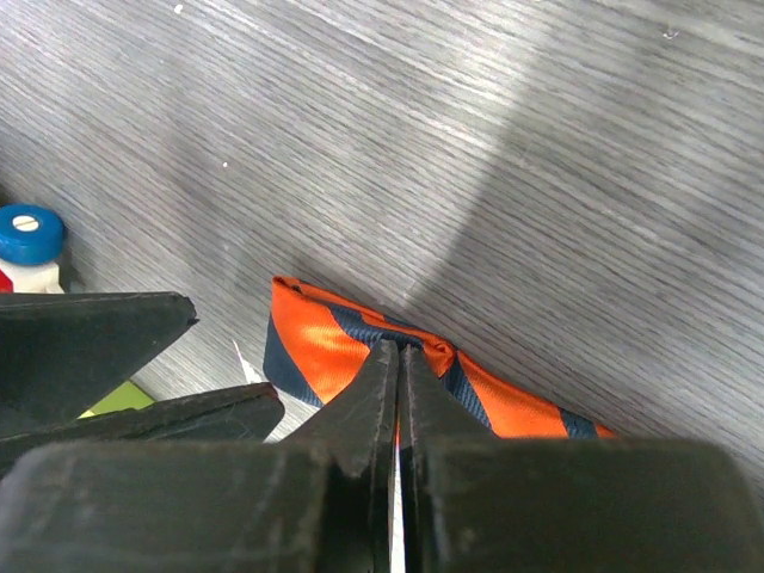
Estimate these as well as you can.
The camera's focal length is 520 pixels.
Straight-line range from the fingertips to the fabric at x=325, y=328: 0.9 inches.
